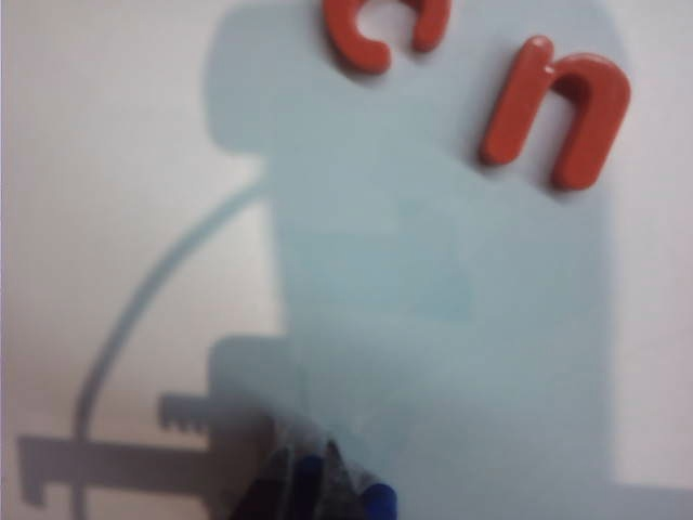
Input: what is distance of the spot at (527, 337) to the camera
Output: 10.2 cm
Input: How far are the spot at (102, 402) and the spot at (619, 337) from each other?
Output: 11.5 cm
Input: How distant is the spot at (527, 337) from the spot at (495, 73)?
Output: 5.3 cm
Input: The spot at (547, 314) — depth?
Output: 10.1 cm
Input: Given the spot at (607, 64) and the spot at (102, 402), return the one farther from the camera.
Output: the spot at (102, 402)
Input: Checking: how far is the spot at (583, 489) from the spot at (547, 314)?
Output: 4.0 cm
